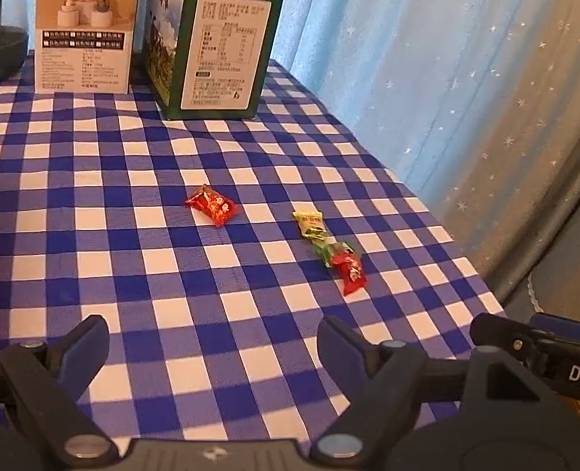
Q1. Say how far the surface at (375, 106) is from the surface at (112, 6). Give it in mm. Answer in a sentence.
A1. They're about 653 millimetres apart.

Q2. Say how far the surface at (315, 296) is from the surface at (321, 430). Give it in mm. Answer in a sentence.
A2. They're about 128 millimetres apart.

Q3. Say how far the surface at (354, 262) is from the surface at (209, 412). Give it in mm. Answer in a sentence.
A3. They're about 195 millimetres apart.

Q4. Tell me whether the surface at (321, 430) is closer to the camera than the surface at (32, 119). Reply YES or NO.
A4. YES

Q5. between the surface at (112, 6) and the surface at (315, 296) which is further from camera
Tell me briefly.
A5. Looks like the surface at (112, 6).

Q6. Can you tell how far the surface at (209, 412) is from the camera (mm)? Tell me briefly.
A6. Maybe 275 millimetres.

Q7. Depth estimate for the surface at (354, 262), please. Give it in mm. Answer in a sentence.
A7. It's about 403 millimetres away.

